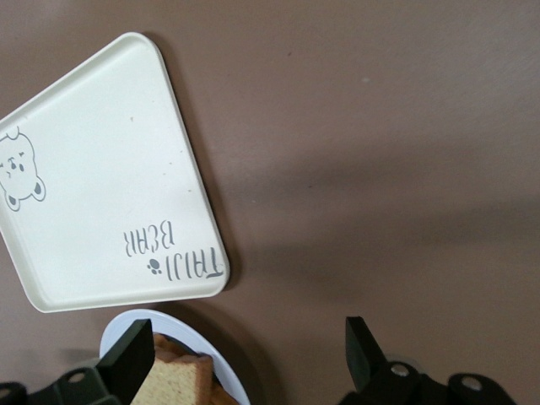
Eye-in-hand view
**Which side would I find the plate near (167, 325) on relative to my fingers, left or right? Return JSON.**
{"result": "left"}

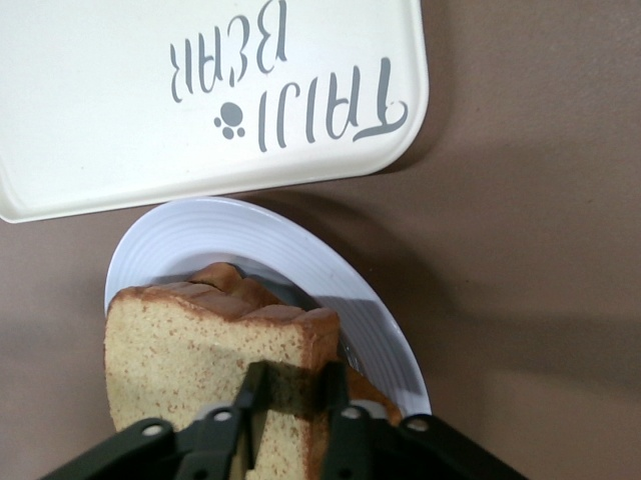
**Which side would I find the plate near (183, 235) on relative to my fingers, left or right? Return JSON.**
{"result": "left"}

